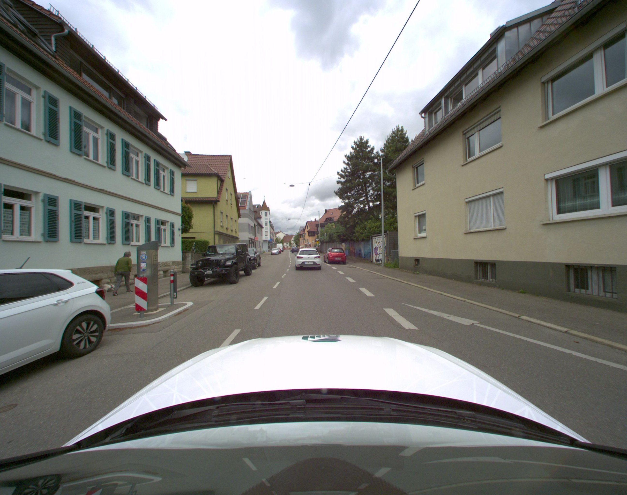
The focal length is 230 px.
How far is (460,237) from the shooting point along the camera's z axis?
10.1 metres

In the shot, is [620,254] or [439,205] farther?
[439,205]

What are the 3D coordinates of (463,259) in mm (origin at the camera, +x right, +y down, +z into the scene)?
(6185, 577, 9962)

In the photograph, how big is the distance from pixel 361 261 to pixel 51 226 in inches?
789

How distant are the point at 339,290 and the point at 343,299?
56.4 inches

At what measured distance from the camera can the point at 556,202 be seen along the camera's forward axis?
303 inches

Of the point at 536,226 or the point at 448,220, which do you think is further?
the point at 448,220

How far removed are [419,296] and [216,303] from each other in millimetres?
6183

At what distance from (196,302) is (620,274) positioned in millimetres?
10655

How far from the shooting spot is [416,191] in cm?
1349

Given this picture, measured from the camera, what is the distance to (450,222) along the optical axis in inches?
422

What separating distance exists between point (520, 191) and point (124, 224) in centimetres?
1495

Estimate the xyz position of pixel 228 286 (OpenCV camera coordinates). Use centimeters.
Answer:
(-383, 170, 1005)

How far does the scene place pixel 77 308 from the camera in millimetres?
3598

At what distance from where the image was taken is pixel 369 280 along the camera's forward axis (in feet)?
35.8

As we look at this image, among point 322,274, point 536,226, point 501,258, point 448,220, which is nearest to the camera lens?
point 536,226

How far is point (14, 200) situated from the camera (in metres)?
6.33

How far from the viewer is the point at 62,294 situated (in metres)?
3.51

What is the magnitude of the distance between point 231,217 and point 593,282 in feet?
93.7

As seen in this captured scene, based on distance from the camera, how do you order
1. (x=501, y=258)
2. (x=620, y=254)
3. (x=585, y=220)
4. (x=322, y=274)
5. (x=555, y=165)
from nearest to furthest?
(x=620, y=254)
(x=585, y=220)
(x=555, y=165)
(x=501, y=258)
(x=322, y=274)

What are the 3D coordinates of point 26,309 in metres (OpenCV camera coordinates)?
(-3.70, 0.80, 2.98)

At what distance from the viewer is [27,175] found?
652cm

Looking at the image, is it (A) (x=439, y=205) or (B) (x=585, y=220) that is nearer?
(B) (x=585, y=220)
